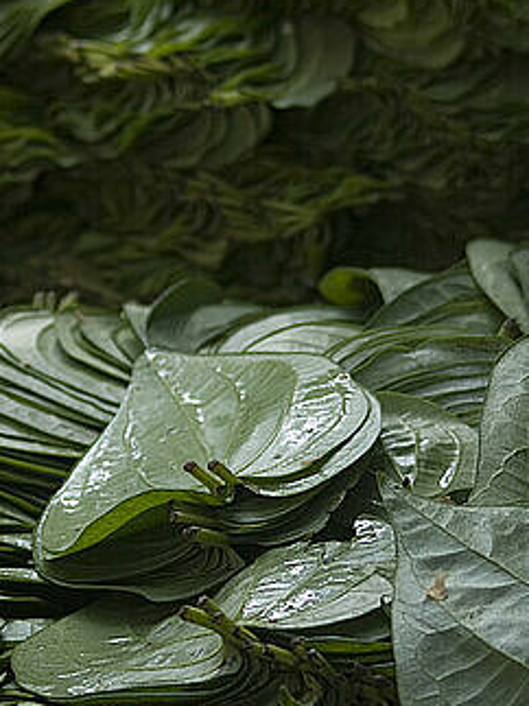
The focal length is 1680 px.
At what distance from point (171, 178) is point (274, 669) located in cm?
95

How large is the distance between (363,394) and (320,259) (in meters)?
0.77

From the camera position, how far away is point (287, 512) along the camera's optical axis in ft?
2.79

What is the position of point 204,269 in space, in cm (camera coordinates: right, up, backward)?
(-6, 8, -168)

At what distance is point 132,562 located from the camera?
855 mm

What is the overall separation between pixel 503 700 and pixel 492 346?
0.32m

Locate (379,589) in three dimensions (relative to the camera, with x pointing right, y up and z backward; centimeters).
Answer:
(5, -11, -79)

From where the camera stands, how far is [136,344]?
1.09 meters

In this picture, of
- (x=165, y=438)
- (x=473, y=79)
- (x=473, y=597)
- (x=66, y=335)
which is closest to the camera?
(x=473, y=597)

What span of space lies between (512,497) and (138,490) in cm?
19

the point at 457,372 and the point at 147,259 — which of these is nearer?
the point at 457,372

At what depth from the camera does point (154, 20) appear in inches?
64.1

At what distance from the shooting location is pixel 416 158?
1.65 meters

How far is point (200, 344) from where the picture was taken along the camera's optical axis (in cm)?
111

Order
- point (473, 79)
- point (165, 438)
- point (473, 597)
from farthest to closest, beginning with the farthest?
1. point (473, 79)
2. point (165, 438)
3. point (473, 597)

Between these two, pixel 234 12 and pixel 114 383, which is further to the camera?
pixel 234 12

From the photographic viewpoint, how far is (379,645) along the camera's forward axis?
766mm

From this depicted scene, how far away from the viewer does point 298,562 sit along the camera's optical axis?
2.69 ft

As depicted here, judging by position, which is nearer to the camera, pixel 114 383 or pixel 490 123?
pixel 114 383

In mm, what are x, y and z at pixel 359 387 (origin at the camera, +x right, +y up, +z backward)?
(51, -19, -911)

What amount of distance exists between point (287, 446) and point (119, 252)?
2.79 feet

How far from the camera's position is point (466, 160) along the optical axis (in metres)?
1.65

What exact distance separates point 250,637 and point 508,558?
12cm
